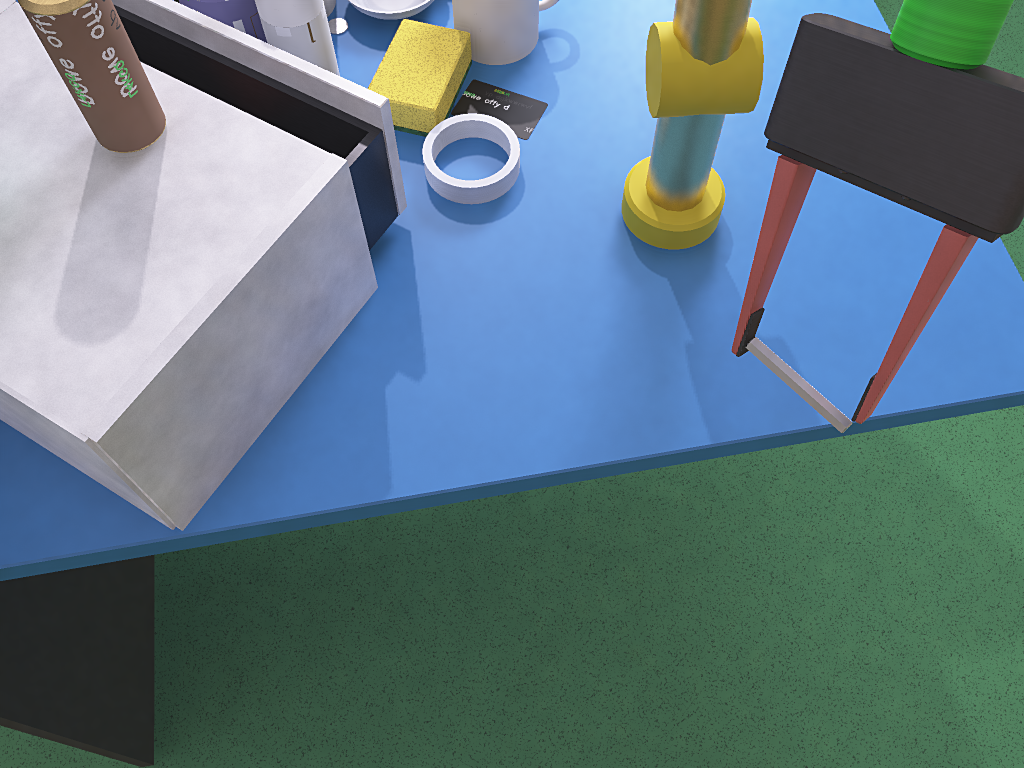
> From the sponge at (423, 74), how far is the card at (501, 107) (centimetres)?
My estimate is 8.6 cm.
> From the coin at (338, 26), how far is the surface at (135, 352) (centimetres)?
My estimate is 53.3 cm.
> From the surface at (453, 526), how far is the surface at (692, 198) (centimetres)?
My estimate is 103.6 cm.
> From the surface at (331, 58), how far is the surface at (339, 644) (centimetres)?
My estimate is 107.0 cm.
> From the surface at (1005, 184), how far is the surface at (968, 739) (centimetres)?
My estimate is 142.3 cm.
